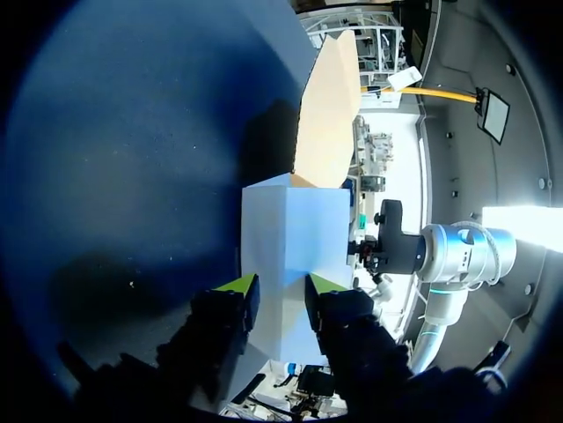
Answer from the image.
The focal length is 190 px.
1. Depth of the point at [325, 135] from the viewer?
It's roughly 0.170 m from the lens.
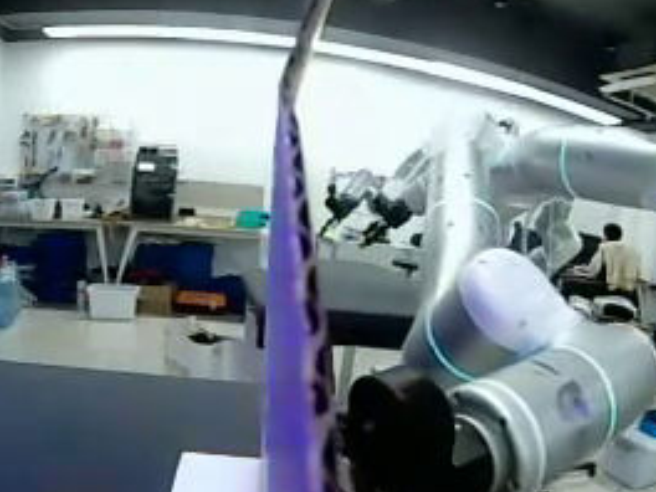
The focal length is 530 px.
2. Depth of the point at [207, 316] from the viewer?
It's roughly 4.285 m from the lens.
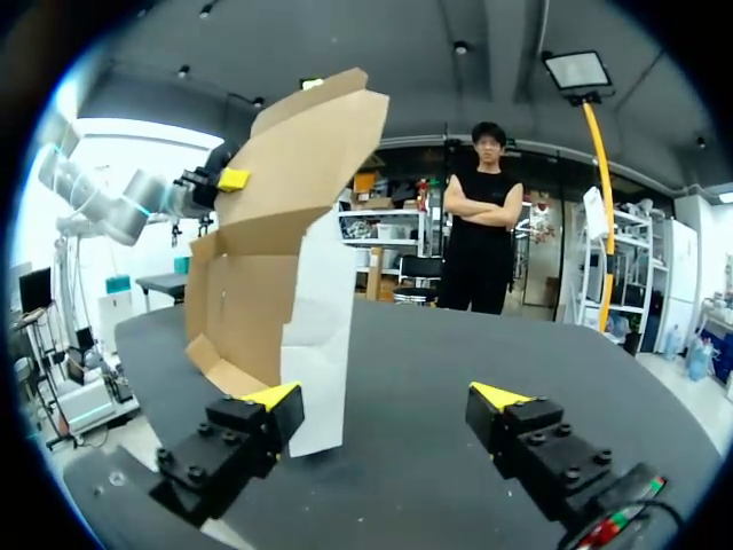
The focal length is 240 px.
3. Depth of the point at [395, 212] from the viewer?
It's roughly 2.729 m from the lens.
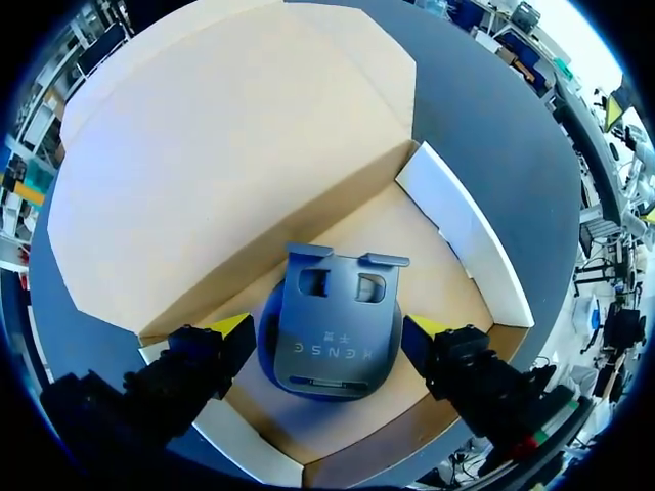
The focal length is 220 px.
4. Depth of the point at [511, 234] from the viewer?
It's roughly 0.134 m from the lens.
